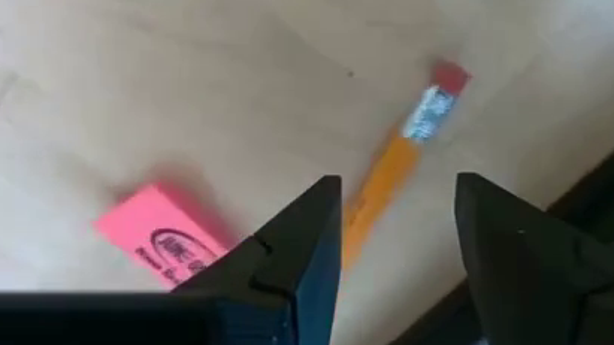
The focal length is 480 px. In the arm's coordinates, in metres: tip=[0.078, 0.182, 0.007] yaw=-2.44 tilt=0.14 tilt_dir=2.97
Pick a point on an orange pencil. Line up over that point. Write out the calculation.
Orange pencil: pixel (395, 166)
Where the gripper would land: (384, 146)
Error right in the picture ~ 0.003 m
Error up in the picture ~ -0.007 m
Picture right, in the arm's axes = (cos(yaw), sin(yaw)) = (cos(-2.44), sin(-2.44)) = (-0.764, -0.645)
Picture up, in the arm's axes = (-sin(yaw), cos(yaw)) = (0.645, -0.764)
Move = error right * picture right + error up * picture up = 0.003 * (-0.764, -0.645) + (-0.007) * (0.645, -0.764) = (-0.007, 0.003) m
New position = tip + move = (0.078, 0.182) + (-0.007, 0.003) = (0.071, 0.185) m
Distance to move = sqrt((-0.007)**2 + 0.003**2) = 0.008 m
Already lined up (within 0.02 m)? 0.008 < 0.02, so yes
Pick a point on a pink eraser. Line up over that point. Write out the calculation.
Pink eraser: pixel (151, 227)
Where the gripper would land: (384, 146)
Error right in the picture ~ -0.062 m
Error up in the picture ~ -0.021 m
Picture right, in the arm's axes = (cos(yaw), sin(yaw)) = (cos(-2.44), sin(-2.44)) = (-0.764, -0.645)
Picture up, in the arm's axes = (-sin(yaw), cos(yaw)) = (0.645, -0.764)
Move = error right * picture right + error up * picture up = -0.062 * (-0.764, -0.645) + (-0.021) * (0.645, -0.764) = (0.034, 0.056) m
New position = tip + move = (0.078, 0.182) + (0.034, 0.056) = (0.112, 0.238) m
Distance to move = sqrt(0.034**2 + 0.056**2) = 0.066 m
Already lined up (within 0.02 m)? 0.066 >= 0.02, so no
